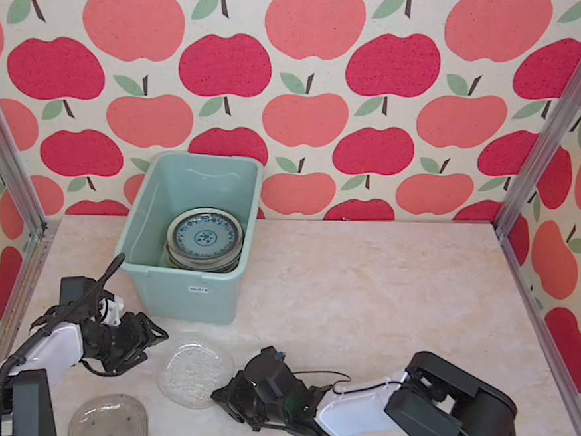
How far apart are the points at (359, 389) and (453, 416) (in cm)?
13.0
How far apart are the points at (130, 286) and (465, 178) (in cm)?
83.0
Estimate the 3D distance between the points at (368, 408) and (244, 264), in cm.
38.3
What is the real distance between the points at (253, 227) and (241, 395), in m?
0.327
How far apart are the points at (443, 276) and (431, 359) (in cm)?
62.7
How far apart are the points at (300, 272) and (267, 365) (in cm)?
42.6
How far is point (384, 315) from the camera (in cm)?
106.0
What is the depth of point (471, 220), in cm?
126.8
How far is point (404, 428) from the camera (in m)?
0.537
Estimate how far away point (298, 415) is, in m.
0.756
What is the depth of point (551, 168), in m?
1.096
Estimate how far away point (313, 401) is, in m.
0.741
